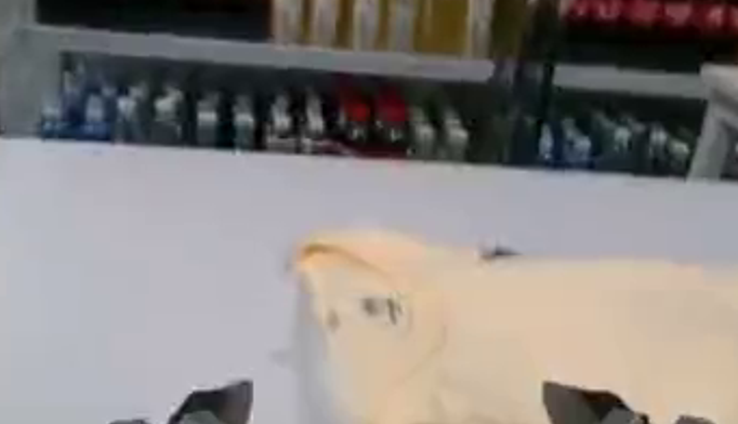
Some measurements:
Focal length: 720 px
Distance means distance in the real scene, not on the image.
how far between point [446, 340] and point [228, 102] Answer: around 1.20m
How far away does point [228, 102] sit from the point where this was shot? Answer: around 1.52m
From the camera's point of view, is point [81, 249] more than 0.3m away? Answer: yep
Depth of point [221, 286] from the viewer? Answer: around 0.44m
